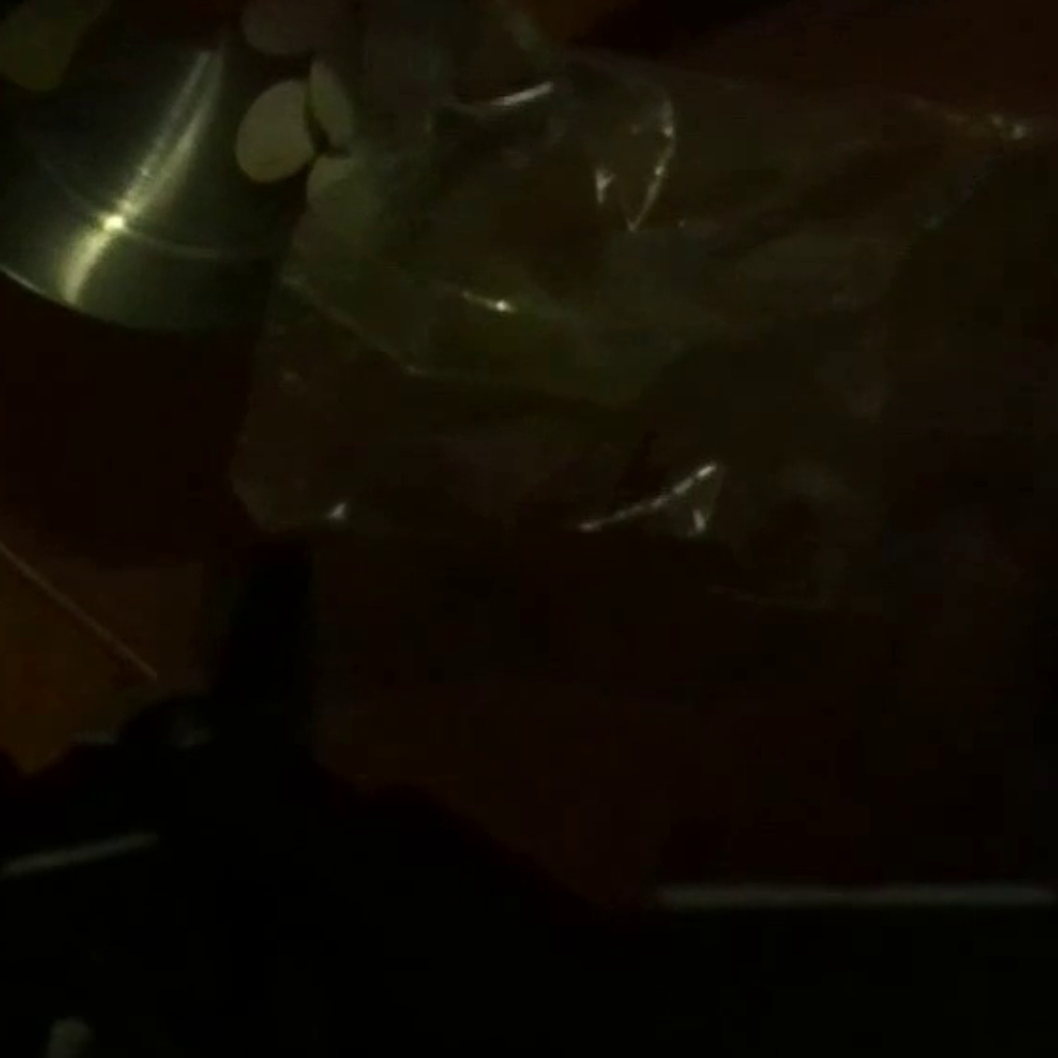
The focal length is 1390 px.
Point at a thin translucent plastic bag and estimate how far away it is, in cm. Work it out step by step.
Position in the image: (726, 314)
Edge pixels: (691, 540), (759, 89)
Size in the image = sqrt((759 - 691)**2 + (540 - 89)**2) = 456 px
Real size ~ 7.3 cm
Distance = focal length * real size / size in the image = 1390 * 7.3 / 456 = 22.3 cm
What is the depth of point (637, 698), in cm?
26.7
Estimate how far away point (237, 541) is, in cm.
27.0
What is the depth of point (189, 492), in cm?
26.7
